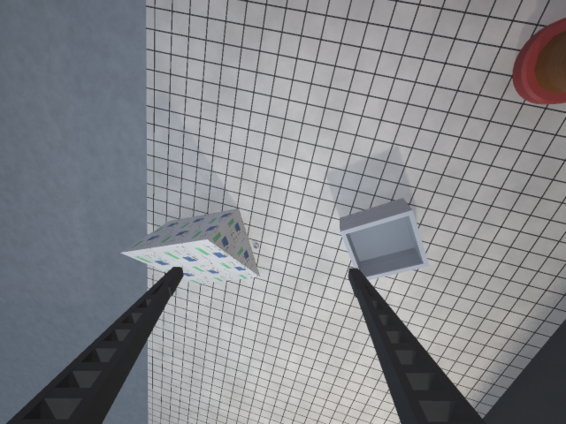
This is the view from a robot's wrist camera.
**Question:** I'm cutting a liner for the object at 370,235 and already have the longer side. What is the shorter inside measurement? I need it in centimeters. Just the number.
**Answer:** 7.7

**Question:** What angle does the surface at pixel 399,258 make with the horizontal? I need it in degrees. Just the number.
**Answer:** 90

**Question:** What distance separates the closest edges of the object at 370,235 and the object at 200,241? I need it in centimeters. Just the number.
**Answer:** 16.7

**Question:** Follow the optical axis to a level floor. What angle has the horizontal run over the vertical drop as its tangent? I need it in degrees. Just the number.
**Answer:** 23

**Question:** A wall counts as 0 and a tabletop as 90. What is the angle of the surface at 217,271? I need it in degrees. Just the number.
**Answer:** 50

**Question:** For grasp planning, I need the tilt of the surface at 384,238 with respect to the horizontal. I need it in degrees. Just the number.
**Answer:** 0

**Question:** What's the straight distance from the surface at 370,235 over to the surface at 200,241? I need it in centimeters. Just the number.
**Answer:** 26.2

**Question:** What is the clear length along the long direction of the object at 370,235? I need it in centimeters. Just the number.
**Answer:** 8.8

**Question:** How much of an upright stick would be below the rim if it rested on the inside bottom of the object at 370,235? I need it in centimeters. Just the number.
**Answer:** 4.8

